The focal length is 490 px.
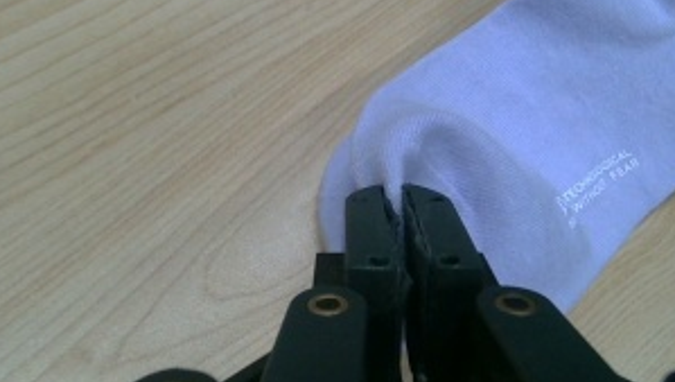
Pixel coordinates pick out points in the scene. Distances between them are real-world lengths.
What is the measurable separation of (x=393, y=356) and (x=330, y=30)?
0.128 metres

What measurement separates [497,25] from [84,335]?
154 millimetres

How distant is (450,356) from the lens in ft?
0.256

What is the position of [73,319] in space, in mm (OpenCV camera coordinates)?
(-69, 34, 128)

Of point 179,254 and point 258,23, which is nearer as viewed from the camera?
point 179,254

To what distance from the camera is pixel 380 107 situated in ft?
0.440

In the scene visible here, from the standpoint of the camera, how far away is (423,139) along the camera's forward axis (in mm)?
110

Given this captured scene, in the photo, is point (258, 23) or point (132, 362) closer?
point (132, 362)

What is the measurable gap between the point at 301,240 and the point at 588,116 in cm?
10.0

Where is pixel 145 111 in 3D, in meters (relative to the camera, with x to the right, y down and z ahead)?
(-0.060, -0.025, 0.154)

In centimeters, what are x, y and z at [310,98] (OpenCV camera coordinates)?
(-0.9, -3.1, 16.3)

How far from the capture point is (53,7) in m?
0.165

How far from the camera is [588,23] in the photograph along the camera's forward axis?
0.515 feet

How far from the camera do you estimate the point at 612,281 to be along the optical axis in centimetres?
15.0

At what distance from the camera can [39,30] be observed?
161 millimetres

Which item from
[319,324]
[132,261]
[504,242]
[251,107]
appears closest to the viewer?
[319,324]

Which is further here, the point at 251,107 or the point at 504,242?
the point at 251,107

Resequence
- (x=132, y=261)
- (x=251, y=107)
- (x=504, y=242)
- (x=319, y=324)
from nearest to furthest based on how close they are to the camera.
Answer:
(x=319, y=324)
(x=504, y=242)
(x=132, y=261)
(x=251, y=107)

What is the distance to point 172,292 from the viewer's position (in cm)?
13.4

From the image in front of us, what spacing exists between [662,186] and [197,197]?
5.90 inches

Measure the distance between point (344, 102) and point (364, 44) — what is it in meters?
0.026

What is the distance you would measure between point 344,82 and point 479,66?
0.044 m

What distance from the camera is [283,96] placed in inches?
6.37
